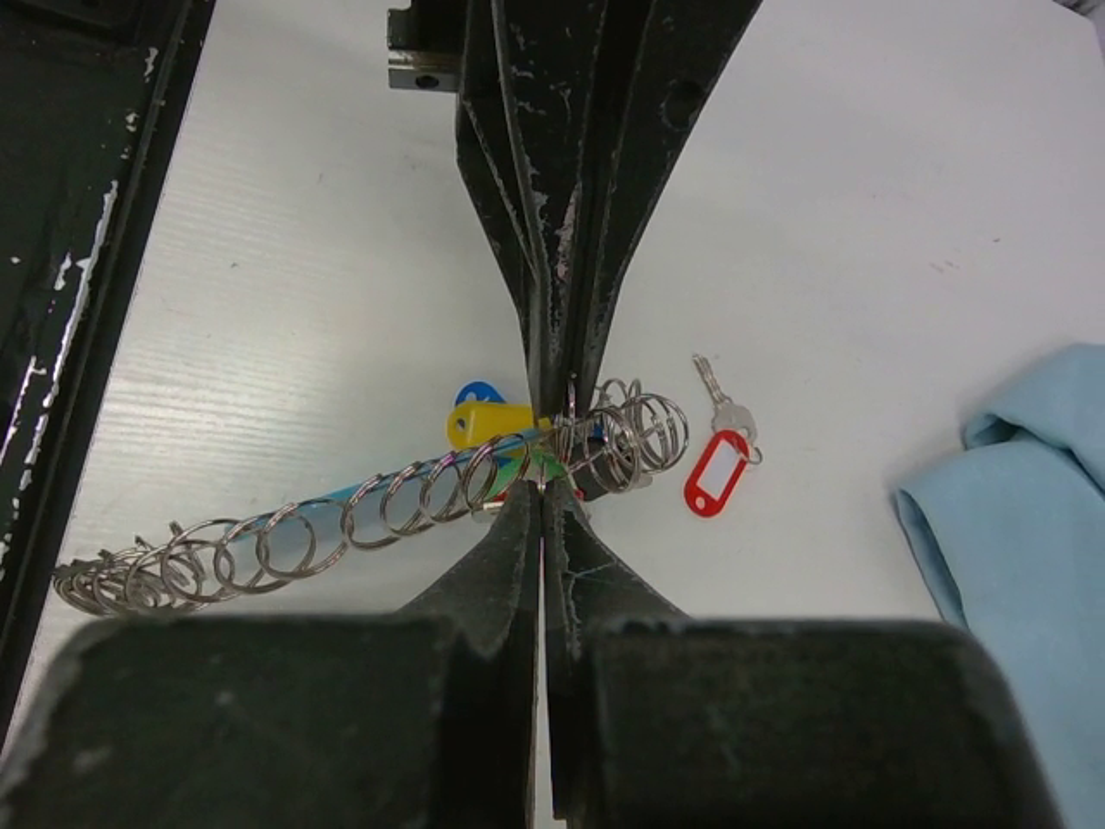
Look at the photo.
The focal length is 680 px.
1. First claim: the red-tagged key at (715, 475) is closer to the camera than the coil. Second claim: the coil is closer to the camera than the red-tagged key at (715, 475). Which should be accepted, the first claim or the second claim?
The second claim.
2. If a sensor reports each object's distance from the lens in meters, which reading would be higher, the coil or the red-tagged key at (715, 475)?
The red-tagged key.
